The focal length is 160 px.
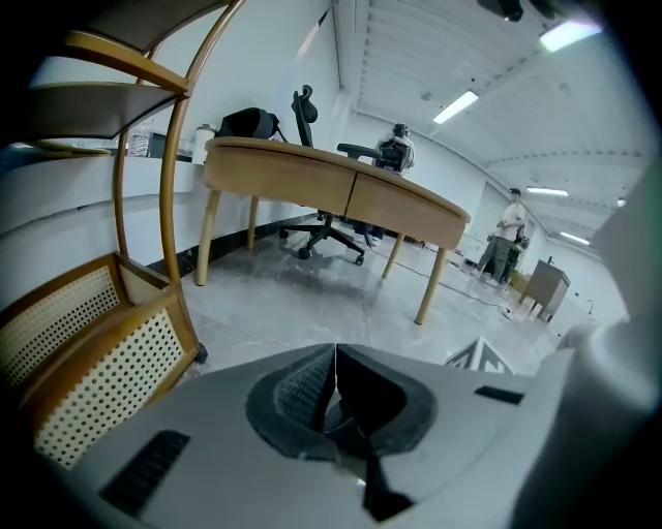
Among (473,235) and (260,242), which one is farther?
(473,235)

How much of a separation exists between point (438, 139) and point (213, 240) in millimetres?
5059

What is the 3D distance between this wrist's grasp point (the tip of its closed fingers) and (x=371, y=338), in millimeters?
393

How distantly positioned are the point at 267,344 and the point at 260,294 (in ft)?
0.672

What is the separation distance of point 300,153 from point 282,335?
0.446 metres

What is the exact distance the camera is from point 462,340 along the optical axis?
1.713ft

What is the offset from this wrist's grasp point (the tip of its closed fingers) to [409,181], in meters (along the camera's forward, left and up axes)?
(0.227, -0.179, 0.260)

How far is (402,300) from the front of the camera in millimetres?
740

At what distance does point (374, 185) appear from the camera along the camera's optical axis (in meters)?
0.362

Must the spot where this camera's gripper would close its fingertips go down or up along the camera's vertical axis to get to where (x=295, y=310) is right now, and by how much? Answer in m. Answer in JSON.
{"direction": "down", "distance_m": 0.094}

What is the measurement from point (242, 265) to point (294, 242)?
0.546 metres

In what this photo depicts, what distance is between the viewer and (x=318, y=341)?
0.387 meters

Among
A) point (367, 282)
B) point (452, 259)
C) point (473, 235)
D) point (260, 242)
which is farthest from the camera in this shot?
point (473, 235)

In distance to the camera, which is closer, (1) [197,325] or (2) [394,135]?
(1) [197,325]

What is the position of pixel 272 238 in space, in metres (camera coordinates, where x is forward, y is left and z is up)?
(1.096, 0.450, 0.194)

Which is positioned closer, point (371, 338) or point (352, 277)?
point (371, 338)

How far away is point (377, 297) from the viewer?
698mm

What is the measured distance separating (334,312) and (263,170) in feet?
1.550

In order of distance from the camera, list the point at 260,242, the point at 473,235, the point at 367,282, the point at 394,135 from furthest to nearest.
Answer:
the point at 473,235, the point at 394,135, the point at 260,242, the point at 367,282

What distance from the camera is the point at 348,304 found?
0.589 m

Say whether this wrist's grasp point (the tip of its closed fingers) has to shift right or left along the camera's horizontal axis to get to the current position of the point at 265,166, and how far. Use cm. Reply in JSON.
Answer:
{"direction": "left", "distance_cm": 17.3}

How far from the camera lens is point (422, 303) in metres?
0.583

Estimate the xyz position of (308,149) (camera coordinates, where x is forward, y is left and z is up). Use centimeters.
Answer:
(29.8, 5.5, 25.7)

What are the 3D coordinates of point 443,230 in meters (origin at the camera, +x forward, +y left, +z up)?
(0.418, -0.338, 0.104)

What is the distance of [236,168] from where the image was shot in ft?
1.037

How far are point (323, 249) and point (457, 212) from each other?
35.50 inches

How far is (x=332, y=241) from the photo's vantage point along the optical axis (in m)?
1.494
